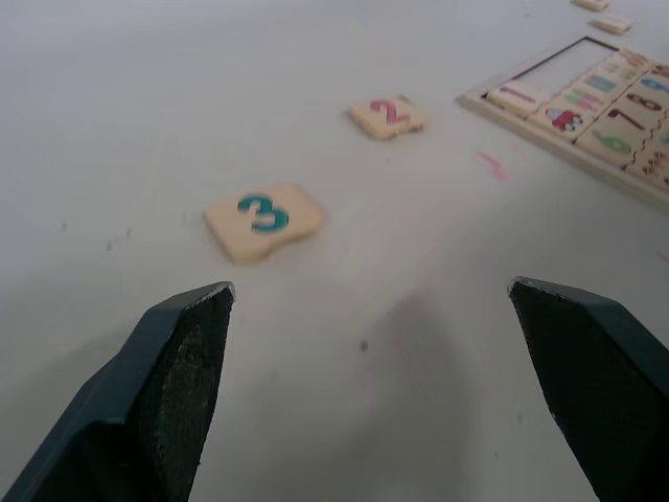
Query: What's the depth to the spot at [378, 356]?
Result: 12.1 cm
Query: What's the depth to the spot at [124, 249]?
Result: 13.3 cm
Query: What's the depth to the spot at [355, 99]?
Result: 22.0 cm
